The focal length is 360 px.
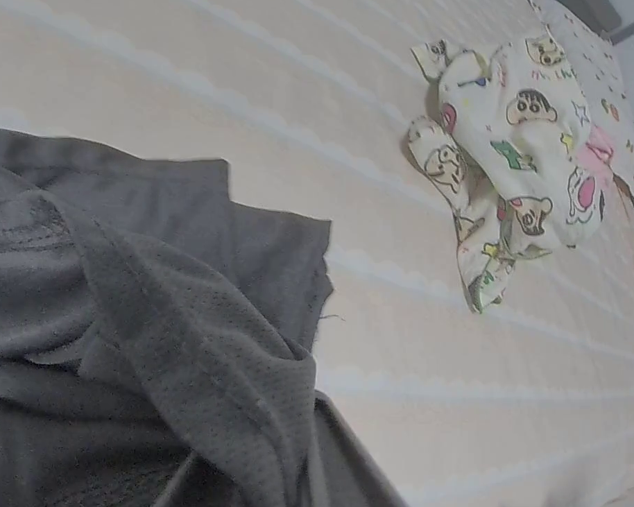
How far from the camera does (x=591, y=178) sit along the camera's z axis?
0.925 feet

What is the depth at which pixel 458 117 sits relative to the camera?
0.998 feet

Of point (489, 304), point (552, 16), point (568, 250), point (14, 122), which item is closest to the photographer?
point (14, 122)

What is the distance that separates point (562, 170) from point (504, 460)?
26.5 centimetres

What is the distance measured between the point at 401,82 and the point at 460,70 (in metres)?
0.07

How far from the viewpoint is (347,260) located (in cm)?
24.2

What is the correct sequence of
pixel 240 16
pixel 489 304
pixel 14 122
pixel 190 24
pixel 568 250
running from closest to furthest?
pixel 14 122, pixel 190 24, pixel 240 16, pixel 489 304, pixel 568 250

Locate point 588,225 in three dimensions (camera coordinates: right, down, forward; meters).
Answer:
(0.249, -0.019, 0.290)

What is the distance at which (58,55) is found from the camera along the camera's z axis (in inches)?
6.04

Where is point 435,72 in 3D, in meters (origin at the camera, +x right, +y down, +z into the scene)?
(0.138, -0.199, 0.368)

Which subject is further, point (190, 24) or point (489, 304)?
point (489, 304)

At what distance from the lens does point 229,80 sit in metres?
0.22

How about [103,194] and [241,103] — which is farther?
[241,103]

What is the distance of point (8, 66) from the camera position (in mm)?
136

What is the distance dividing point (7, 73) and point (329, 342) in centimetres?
24.2

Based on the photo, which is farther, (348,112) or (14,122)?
(348,112)

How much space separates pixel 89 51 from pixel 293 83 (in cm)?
14.5

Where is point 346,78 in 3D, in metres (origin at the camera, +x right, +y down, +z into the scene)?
(0.028, -0.149, 0.287)

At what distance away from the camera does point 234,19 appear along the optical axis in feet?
0.76

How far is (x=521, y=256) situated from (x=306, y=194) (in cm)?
21.7

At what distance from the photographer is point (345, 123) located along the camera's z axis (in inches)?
10.74

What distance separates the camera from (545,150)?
0.953ft

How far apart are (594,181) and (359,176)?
0.23 m
